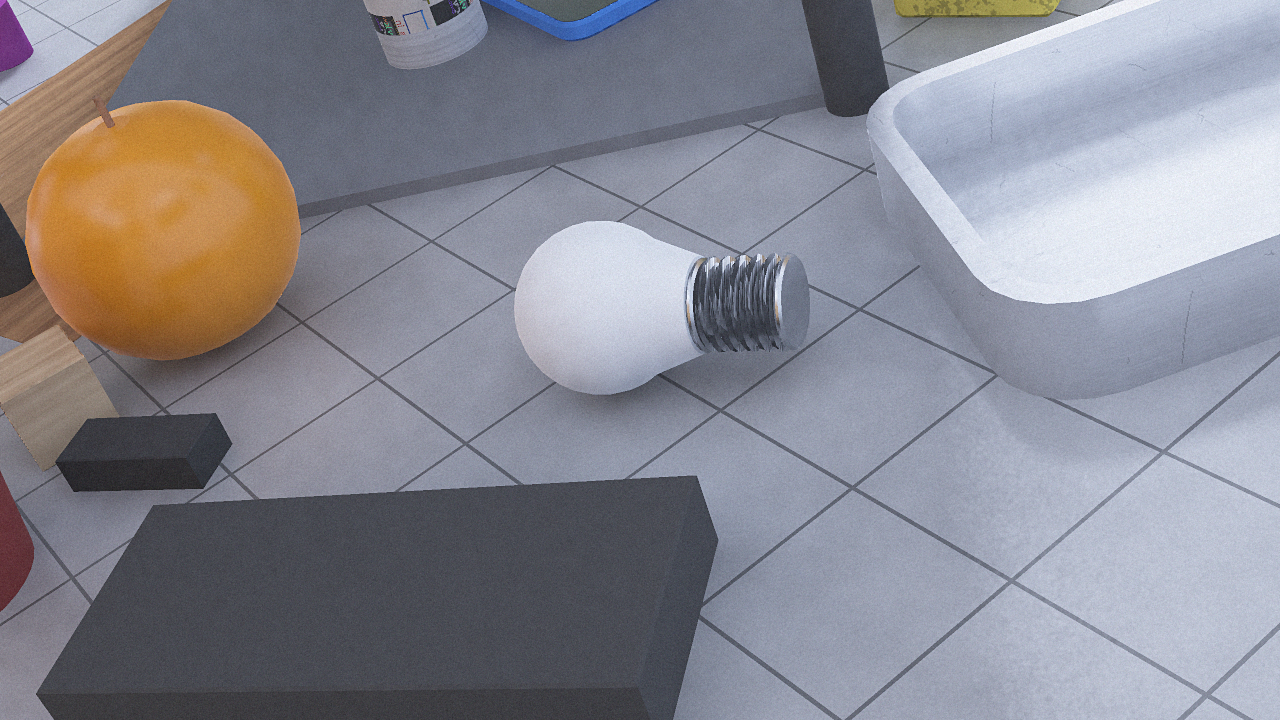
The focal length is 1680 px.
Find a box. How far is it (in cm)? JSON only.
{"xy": [400, 607], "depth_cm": 38.1}
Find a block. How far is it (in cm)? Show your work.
Position in the image: (50, 393)
Opposite edges: (19, 345), (75, 433)
Size in the image = √((75 − 19)² + (433 − 345)²) = 104 px
True size ≈ 3.3 cm
Depth = focal length × true size / size in the image = 1680 × 3.3 / 104 = 53.3 cm
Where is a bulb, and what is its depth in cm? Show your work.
Position in the image: (649, 306)
Opposite edges: (517, 327), (799, 259)
Size in the image = √((799 − 517)² + (327 − 259)²) = 290 px
True size ≈ 7.6 cm
Depth = focal length × true size / size in the image = 1680 × 7.6 / 290 = 44.0 cm
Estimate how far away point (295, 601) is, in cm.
39.3
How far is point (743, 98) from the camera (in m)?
0.564
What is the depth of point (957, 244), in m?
0.422
